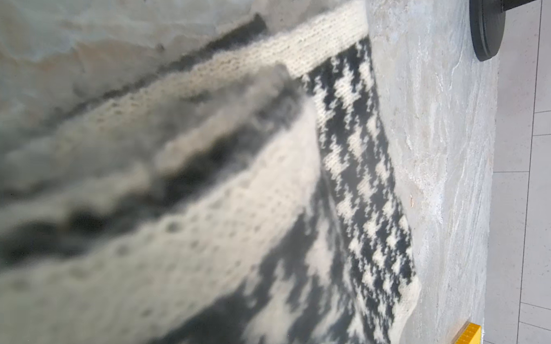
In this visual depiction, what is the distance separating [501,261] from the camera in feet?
1.71

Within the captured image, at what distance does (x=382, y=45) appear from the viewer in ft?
0.65

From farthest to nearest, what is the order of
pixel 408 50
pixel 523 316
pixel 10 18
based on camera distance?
pixel 523 316 > pixel 408 50 > pixel 10 18

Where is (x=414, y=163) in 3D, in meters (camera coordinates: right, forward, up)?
(0.127, 0.240, 0.007)

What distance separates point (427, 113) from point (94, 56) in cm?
26.0

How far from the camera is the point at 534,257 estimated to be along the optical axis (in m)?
0.48

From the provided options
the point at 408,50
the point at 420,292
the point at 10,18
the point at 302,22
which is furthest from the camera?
the point at 420,292

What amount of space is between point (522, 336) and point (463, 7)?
586mm

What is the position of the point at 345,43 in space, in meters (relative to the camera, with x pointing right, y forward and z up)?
(0.043, 0.168, 0.071)

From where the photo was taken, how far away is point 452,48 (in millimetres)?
294

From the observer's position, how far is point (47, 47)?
0.279ft

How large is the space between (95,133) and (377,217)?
0.17 meters

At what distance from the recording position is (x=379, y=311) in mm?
201

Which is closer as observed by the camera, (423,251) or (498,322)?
(423,251)

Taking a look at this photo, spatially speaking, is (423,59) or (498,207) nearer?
(423,59)

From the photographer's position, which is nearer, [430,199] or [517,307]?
[430,199]

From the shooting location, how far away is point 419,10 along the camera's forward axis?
240 millimetres

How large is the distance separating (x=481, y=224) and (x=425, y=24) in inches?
12.29

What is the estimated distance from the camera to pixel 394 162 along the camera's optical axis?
212 mm

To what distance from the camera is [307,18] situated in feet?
0.49

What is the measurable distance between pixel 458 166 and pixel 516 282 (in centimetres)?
38.6

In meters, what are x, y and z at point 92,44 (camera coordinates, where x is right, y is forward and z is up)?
(-0.055, 0.091, 0.036)

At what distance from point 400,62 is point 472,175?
0.24m
